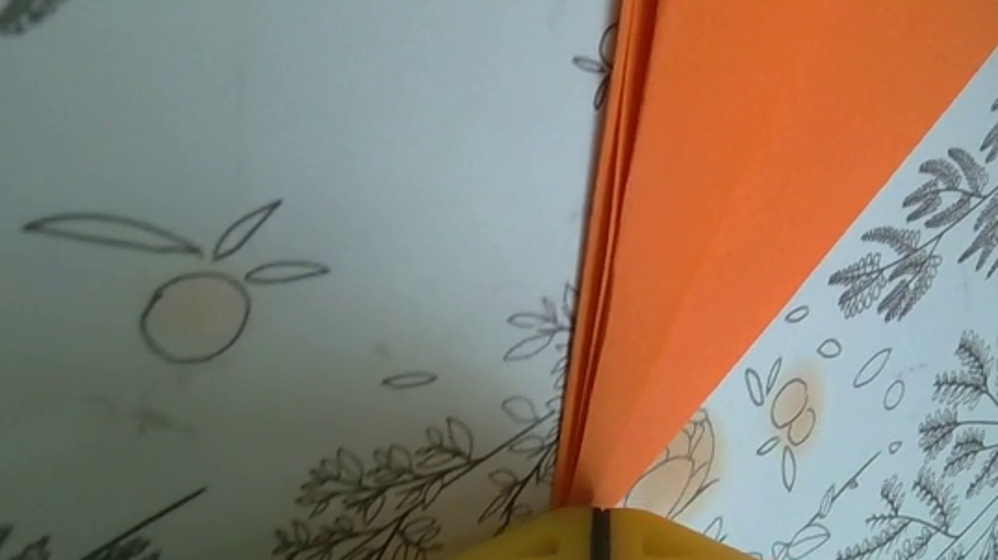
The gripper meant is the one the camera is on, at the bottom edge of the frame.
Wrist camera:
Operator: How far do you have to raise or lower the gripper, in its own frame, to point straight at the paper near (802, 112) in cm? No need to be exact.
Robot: up by 5cm
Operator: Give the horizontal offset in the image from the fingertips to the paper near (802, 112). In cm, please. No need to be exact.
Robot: right by 3cm
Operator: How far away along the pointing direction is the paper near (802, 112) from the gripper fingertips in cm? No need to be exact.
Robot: about 3cm
